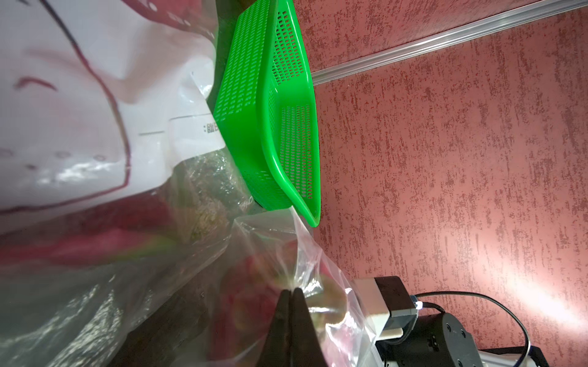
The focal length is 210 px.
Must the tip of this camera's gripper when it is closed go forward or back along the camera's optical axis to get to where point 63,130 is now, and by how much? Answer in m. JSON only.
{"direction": "back", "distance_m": 0.041}

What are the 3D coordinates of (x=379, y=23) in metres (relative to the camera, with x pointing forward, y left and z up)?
(0.533, -0.226, 0.386)

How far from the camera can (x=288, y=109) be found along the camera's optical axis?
52.7 centimetres

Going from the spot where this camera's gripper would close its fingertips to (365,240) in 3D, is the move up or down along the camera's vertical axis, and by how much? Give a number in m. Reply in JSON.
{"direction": "down", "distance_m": 0.152}

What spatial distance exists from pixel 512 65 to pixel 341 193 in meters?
0.62

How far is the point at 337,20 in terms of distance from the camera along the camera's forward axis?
497 millimetres

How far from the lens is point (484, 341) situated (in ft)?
2.26

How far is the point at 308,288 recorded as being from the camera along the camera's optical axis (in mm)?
111

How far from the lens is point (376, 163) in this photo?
740 millimetres

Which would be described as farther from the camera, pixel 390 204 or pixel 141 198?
pixel 390 204

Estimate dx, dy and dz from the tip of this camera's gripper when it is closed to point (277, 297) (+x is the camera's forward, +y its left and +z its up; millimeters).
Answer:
(4, 7, -1)

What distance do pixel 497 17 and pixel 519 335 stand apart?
36.26 inches

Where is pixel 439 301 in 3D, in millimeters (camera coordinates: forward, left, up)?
(716, -511, -390)

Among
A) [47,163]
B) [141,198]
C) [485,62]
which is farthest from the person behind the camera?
[485,62]

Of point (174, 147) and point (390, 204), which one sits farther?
point (390, 204)

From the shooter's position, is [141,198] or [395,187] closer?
[141,198]

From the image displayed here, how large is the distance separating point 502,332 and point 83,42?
42.93 inches

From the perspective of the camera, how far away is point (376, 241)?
75.7 cm

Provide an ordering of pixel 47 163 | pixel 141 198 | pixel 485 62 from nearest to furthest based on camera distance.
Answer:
pixel 47 163 → pixel 141 198 → pixel 485 62

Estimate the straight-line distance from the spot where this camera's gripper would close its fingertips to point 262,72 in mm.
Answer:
186

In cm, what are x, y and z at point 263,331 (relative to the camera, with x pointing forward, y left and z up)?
(9.4, 1.3, -6.4)

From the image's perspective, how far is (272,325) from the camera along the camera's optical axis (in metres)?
0.07

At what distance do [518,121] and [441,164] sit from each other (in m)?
0.23

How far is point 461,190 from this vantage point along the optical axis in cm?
67.6

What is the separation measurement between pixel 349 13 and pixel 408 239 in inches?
26.39

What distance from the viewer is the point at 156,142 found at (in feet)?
0.26

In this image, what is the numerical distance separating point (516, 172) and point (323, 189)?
0.60 meters
